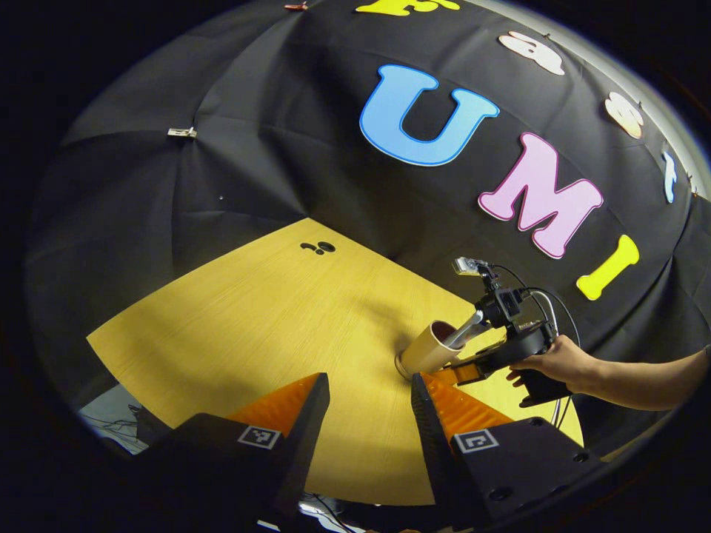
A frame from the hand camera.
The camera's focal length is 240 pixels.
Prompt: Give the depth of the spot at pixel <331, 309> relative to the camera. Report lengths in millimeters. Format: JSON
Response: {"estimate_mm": 452}

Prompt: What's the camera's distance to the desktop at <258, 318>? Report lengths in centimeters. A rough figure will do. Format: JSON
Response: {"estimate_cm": 35}

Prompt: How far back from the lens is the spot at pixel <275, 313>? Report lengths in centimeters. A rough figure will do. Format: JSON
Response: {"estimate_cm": 38}

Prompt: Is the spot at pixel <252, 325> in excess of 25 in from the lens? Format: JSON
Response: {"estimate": false}

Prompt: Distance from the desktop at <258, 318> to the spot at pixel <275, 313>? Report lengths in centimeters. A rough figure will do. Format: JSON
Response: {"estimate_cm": 4}

